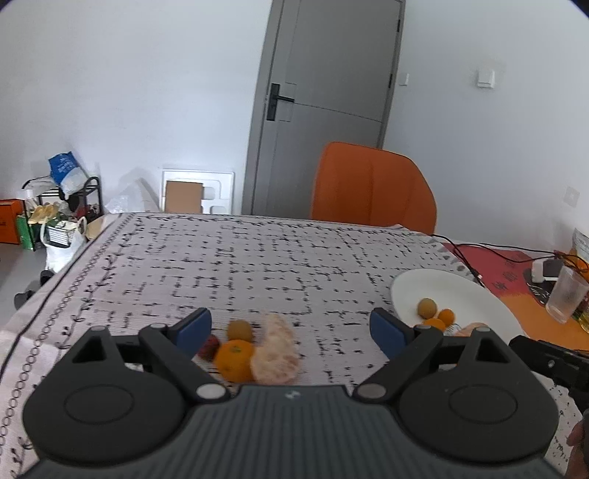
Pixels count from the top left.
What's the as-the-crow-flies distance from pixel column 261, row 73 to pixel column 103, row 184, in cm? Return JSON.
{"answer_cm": 125.0}
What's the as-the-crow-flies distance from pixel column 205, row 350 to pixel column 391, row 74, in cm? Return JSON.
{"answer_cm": 193.0}
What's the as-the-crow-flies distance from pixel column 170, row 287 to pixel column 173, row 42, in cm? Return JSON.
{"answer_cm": 164.6}
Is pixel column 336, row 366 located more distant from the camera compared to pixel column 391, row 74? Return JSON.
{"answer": false}
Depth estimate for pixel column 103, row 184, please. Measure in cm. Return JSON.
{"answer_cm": 149.3}
